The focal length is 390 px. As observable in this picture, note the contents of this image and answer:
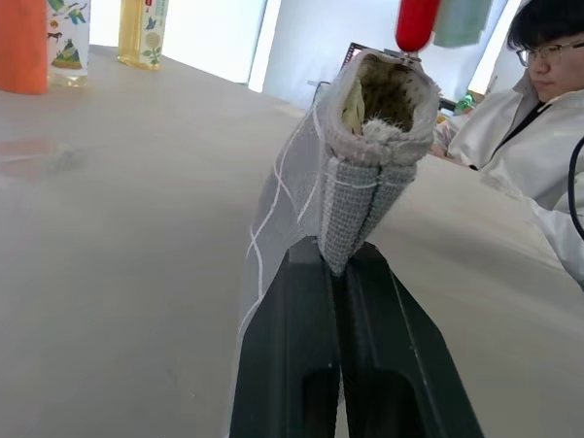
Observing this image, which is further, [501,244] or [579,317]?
[501,244]

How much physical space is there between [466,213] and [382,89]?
15.73 inches

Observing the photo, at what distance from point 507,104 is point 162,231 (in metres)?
1.071

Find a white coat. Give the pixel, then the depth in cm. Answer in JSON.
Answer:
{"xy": [552, 140], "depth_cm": 86.5}

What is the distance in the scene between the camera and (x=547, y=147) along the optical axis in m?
0.871

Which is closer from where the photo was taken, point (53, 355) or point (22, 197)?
point (53, 355)

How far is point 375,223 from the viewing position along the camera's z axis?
0.072m

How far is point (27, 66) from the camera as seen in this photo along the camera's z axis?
14.41 inches

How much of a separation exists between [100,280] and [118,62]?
22.81 inches

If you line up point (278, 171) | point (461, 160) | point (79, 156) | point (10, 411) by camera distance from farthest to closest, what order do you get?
point (461, 160), point (79, 156), point (278, 171), point (10, 411)

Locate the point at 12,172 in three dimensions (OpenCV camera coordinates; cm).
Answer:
(-17.0, -2.8, 22.8)

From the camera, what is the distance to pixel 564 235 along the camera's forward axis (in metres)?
0.748

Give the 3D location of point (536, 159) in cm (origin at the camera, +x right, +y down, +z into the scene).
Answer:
(56.8, -13.8, 88.2)

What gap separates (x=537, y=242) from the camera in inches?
16.54

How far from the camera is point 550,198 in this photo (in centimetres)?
85.4

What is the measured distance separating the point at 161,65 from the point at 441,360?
30.54 inches

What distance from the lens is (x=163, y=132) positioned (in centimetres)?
37.1

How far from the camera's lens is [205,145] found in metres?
0.374
